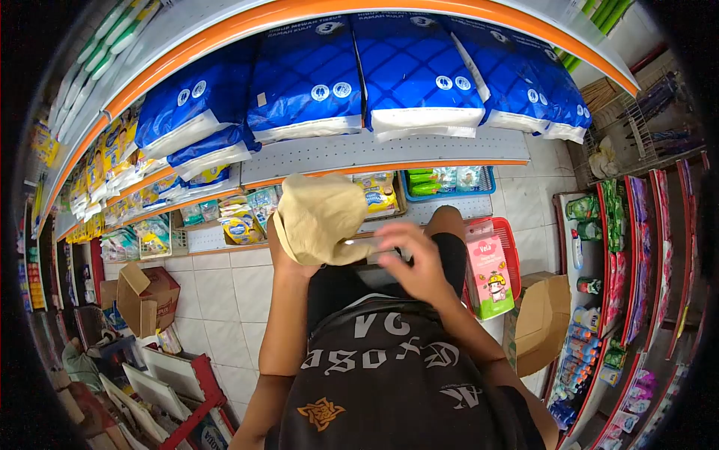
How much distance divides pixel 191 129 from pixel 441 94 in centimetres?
32.2

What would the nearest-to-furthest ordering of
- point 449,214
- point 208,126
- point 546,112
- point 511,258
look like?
point 208,126 → point 546,112 → point 449,214 → point 511,258

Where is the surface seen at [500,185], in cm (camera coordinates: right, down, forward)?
(75.9, -22.9, 110.5)

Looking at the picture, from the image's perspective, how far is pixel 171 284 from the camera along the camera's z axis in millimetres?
992

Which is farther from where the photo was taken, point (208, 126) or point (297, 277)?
point (297, 277)

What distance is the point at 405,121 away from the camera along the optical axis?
0.263 m

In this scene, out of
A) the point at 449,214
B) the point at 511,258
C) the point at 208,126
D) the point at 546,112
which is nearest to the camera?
the point at 208,126

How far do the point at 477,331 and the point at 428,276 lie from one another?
162mm

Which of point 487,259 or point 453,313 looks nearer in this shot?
point 453,313

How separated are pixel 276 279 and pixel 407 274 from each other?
0.185 m

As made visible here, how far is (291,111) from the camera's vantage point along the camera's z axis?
261 millimetres

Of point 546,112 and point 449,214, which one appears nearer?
point 546,112

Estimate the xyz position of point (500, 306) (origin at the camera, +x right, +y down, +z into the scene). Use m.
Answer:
(0.531, 0.312, 0.740)

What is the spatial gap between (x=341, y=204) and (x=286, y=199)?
7.5 centimetres

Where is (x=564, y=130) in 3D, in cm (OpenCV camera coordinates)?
(39.8, -19.0, 29.4)

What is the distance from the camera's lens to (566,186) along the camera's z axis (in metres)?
1.102

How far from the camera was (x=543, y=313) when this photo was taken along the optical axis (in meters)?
1.037

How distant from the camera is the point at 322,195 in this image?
0.266 m

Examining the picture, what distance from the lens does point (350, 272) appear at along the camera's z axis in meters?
0.659

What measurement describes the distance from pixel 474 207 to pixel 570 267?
86.4cm

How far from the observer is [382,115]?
0.257 metres

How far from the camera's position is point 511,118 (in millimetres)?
269

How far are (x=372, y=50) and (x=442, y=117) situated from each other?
0.140 m
